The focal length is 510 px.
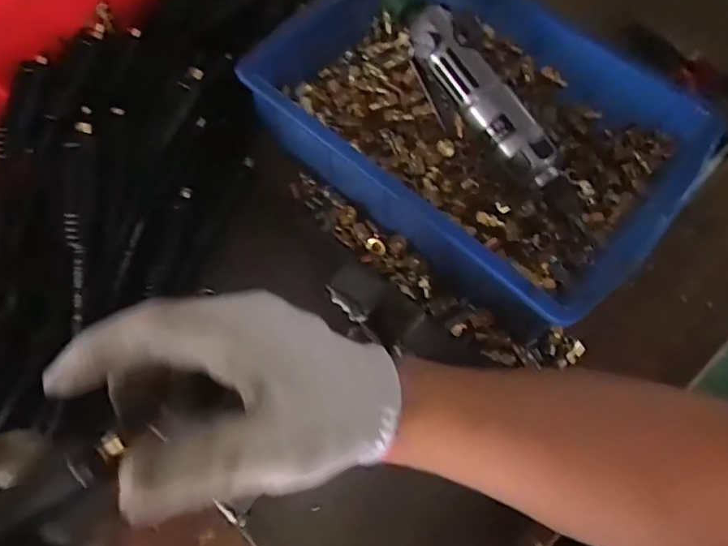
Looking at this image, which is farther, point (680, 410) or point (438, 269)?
point (438, 269)

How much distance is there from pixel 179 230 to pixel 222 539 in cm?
20.1

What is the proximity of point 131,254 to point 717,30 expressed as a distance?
551mm

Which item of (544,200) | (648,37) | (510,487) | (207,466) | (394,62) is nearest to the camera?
(207,466)

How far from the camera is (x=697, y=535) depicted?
0.276m

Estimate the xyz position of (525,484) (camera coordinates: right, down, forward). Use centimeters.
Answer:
(8.9, 11.7, 28.5)

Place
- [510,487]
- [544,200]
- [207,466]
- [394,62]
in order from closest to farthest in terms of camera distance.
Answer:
1. [207,466]
2. [510,487]
3. [544,200]
4. [394,62]

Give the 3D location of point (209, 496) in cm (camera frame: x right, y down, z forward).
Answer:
(-5.8, 8.4, 19.8)

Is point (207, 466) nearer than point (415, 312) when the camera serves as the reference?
Yes

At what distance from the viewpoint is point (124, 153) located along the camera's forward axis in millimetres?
345

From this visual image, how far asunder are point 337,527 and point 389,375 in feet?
0.351

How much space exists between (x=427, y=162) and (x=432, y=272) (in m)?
0.090

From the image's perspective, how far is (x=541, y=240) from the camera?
0.357 metres

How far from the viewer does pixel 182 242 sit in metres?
0.360

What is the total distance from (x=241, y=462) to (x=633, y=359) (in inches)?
11.44

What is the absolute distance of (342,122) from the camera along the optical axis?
0.406m

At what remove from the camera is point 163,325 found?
0.723 feet

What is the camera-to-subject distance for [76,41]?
353 mm

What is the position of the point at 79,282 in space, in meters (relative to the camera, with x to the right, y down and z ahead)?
(-0.173, 0.005, 0.313)

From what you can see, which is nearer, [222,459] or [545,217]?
[222,459]

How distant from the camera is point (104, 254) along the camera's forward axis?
329 mm

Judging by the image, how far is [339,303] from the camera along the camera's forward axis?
1.185 feet

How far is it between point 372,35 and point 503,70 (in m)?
0.119
